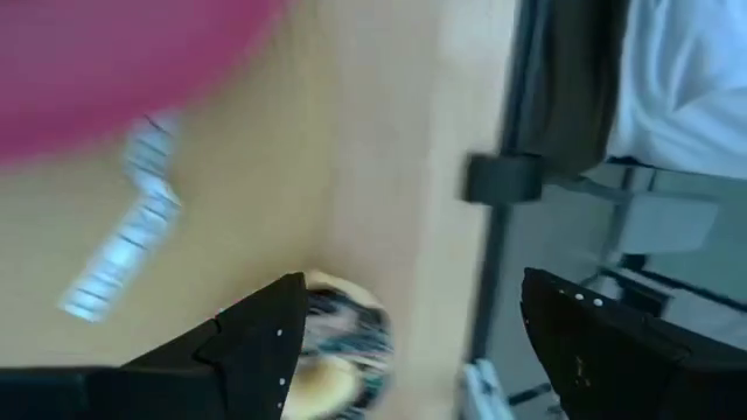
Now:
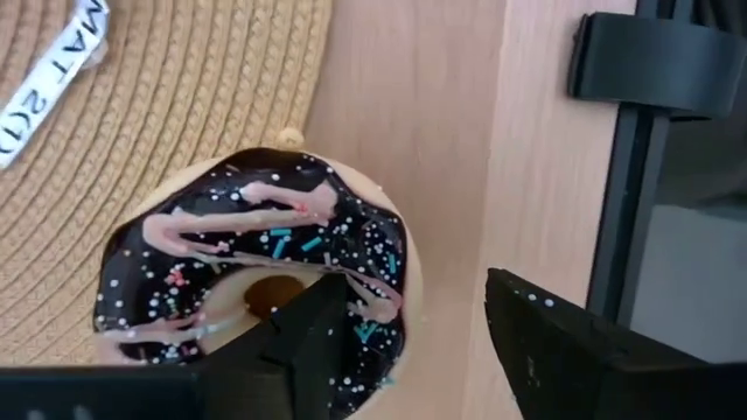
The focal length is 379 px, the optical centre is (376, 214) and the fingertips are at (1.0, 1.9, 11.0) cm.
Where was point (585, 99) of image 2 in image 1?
[474, 202]
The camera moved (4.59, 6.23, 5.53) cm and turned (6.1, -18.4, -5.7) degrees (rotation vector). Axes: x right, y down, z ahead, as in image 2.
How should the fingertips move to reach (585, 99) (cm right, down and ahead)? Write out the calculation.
In image 1: (474, 202)
Lens distortion: small
Corrected for the turn = (474, 202) rotated by (-6.1, 18.4, 5.7) degrees = (620, 262)
Disparity in y = 262 − 99 = 163 px
Pixels from centre = 262 − 214 = 48 px
Depth = (focal length × move down − pixels from centre × move ahead) / disparity = (379 × 6.23 − 48 × 5.53) / 163 = (2361.17 − 265.44) / 163 = 2095.73 / 163 = 12.9 cm
Right of the camera = (x − centre x) × depth / focal length = (585 − 376) × 12.9 / 379 = 7.1 cm
Down from the camera = (y − centre y) × depth / focal length = (99 − 214) × 12.9 / 379 = -3.9 cm
Offset = (right, down, depth) − fingertips = (7.1, -3.9, 12.9) − (1.0, 1.9, 11.0) = (6.1, -5.8, 1.9) cm
Between the fingers? no
